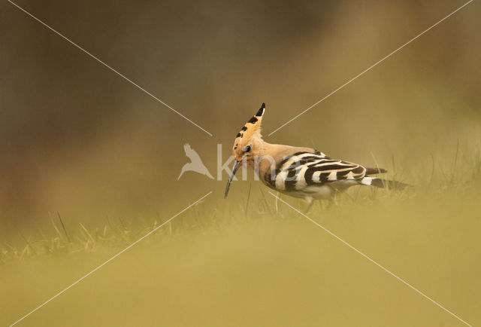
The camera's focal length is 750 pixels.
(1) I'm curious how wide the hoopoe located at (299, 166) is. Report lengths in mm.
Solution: It's about 67 millimeters across.
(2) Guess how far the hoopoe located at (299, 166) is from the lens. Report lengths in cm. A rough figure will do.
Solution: Roughly 103 centimeters.
